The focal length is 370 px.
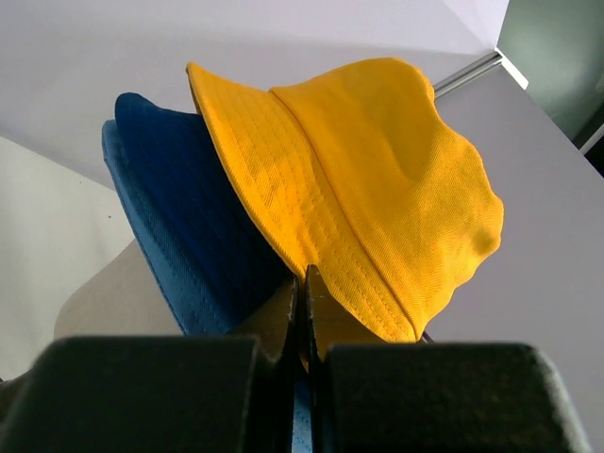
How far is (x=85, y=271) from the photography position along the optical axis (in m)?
0.562

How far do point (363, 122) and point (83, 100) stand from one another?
1.829 feet

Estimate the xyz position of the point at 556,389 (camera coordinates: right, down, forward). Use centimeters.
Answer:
(2.2, 1.4, 3.2)

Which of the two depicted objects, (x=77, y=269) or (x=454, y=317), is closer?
(x=77, y=269)

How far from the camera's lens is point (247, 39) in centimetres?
60.2

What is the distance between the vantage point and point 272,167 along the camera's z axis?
5.88 inches

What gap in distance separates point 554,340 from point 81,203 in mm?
946

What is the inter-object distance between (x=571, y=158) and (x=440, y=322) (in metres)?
0.479

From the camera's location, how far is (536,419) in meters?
0.030

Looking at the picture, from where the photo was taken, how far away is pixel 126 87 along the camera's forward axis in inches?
22.98

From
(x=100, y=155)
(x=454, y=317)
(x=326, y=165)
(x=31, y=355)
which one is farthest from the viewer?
(x=454, y=317)

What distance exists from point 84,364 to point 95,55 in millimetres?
618

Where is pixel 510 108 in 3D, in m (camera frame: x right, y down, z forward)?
(0.508, -0.301, 0.906)

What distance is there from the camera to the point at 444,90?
954mm

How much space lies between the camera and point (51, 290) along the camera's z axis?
0.488 meters

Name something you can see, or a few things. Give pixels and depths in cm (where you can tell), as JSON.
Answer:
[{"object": "light blue hat", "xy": [141, 232], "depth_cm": 13.7}, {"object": "dark navy hat", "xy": [203, 226], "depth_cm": 13.9}, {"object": "yellow brim", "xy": [283, 236]}]

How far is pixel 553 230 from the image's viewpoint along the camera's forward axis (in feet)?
2.635

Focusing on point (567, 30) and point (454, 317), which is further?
point (567, 30)
